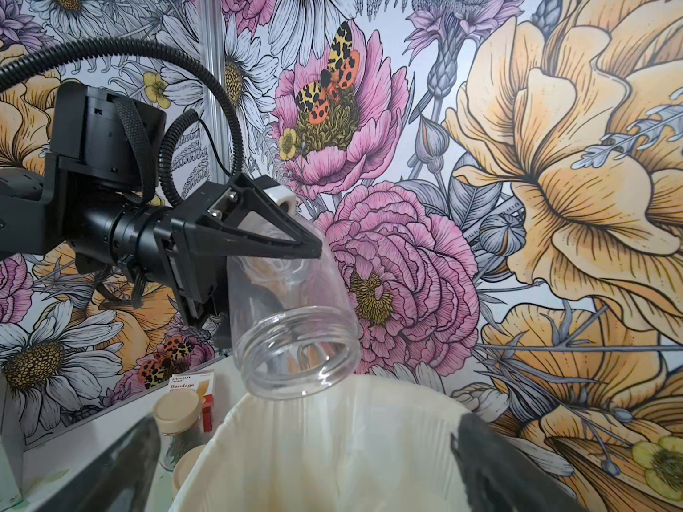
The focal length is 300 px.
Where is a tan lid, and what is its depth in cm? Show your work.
Position in the image: (177, 410)
Opposite edges: (171, 390), (185, 429)
Span in pixels = sqrt((185 - 171)^2 + (429 - 390)^2) = 41 px
Physical span: about 7.4 cm
Depth = focal length * physical span / span in pixels = 300 * 7.4 / 41 = 54.1 cm
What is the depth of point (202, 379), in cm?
69.7
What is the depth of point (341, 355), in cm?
19.6
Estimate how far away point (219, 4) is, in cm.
68.4
